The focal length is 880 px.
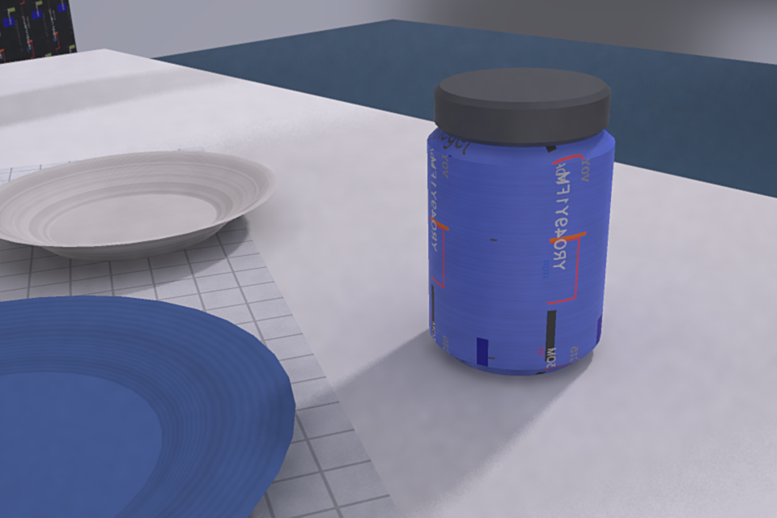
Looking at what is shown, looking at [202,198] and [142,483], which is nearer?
[142,483]

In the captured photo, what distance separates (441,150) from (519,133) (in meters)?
0.03

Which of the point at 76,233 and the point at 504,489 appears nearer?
the point at 504,489

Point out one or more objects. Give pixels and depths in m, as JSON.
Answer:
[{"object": "jar", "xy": [519, 217], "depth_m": 0.295}]

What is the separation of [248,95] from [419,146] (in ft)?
0.75

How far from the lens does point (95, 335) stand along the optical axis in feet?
1.12

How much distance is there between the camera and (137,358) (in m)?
0.33

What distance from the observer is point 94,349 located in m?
0.33

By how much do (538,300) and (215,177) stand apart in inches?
10.55

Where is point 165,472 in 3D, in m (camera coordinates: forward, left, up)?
(0.266, 0.067, -0.064)

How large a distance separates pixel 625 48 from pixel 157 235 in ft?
16.49

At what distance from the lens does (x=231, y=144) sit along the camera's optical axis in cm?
63.2

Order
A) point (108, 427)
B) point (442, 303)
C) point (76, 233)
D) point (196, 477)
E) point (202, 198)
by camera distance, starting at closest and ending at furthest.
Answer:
point (196, 477) < point (108, 427) < point (442, 303) < point (76, 233) < point (202, 198)

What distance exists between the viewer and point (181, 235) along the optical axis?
0.41m

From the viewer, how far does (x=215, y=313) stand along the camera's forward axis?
37.9 cm

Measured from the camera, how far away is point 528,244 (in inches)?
11.74

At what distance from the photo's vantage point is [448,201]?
30.6cm

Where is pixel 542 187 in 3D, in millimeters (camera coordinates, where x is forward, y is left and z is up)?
(290, -51, 24)
